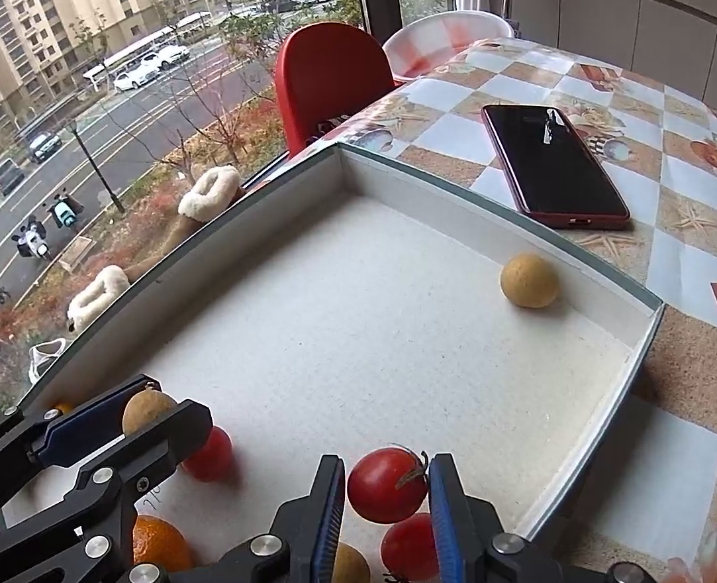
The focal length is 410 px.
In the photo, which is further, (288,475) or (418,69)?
(418,69)

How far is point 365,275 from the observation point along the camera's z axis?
21.4 centimetres

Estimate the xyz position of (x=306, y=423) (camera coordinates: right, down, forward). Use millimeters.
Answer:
(-22, 55, 164)

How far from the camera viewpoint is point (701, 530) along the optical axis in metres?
0.100

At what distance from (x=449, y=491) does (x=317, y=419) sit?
85mm

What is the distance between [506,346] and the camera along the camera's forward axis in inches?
6.83

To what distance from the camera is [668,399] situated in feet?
0.469

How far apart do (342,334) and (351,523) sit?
8.7 cm

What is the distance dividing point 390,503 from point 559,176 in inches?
9.30

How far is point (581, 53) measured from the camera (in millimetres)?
1176

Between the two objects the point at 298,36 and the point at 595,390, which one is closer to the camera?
the point at 595,390

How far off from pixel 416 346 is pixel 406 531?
0.285ft

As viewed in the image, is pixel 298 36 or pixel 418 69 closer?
pixel 298 36

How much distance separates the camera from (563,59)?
0.436 m

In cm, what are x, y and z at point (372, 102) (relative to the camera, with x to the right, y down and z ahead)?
(2.7, -46.7, 92.4)

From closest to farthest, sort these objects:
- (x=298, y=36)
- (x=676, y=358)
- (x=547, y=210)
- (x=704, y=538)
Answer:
(x=704, y=538), (x=676, y=358), (x=547, y=210), (x=298, y=36)

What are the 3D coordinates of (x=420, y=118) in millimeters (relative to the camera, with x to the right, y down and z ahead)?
(50, -153, 330)

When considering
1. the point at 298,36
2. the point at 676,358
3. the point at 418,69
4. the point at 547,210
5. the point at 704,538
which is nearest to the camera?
the point at 704,538

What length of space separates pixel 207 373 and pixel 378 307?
0.091 metres

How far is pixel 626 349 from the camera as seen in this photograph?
161 millimetres

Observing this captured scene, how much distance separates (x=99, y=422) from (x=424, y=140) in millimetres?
286

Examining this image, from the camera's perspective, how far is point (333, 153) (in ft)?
0.814

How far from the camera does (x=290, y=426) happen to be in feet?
0.539
